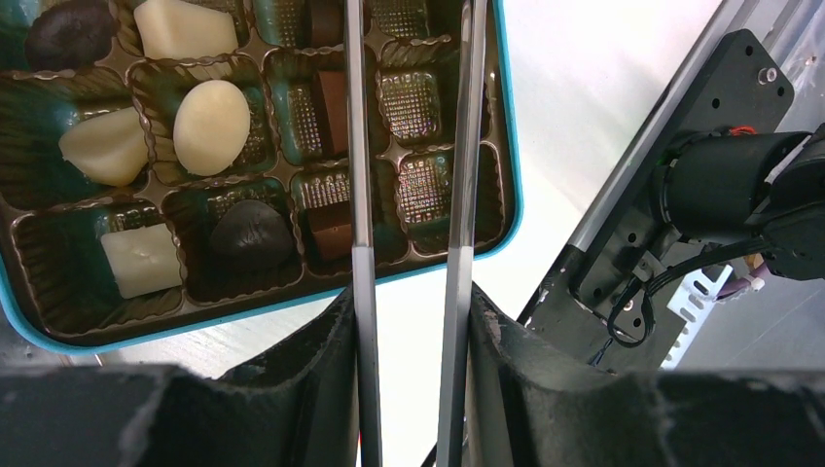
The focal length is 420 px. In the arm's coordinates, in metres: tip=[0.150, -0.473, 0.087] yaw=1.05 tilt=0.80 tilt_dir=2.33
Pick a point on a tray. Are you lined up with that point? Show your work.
Tray: pixel (70, 313)
Where the gripper would land if lowered vertically: (401, 277)
Error right in the image ≈ -0.116 m
Error up in the image ≈ -0.008 m
Image right, in the arm's axes = (cos(yaw), sin(yaw)) = (cos(1.05), sin(1.05)) = (0.498, 0.867)
Image up, in the arm's axes = (-sin(yaw), cos(yaw)) = (-0.867, 0.498)
Move = error right × image right + error up × image up = -0.116 × (0.498, 0.867) + (-0.008) × (-0.867, 0.498) = (-0.051, -0.105) m
Goal = tip + move = (0.150, -0.473) + (-0.051, -0.105) = (0.099, -0.578) m
Distance to move = √((-0.051)² + (-0.105)²) = 0.117 m
Lined up (within 0.02 m)? 0.117 ≥ 0.02, so no
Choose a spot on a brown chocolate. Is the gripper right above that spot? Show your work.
Brown chocolate: pixel (331, 218)
Where the gripper would land if lowered vertically: (401, 277)
Error right in the image ≈ -0.024 m
Error up in the image ≈ 0.022 m
Image right, in the arm's axes = (cos(yaw), sin(yaw)) = (cos(1.05), sin(1.05)) = (0.498, 0.867)
Image up, in the arm's axes = (-sin(yaw), cos(yaw)) = (-0.867, 0.498)
Move = error right × image right + error up × image up = -0.024 × (0.498, 0.867) + 0.022 × (-0.867, 0.498) = (-0.031, -0.010) m
Goal = tip + move = (0.150, -0.473) + (-0.031, -0.010) = (0.119, -0.483) m
Distance to move = √((-0.031)² + (-0.010)²) = 0.033 m
Lined up (within 0.02 m)? 0.033 ≥ 0.02, so no
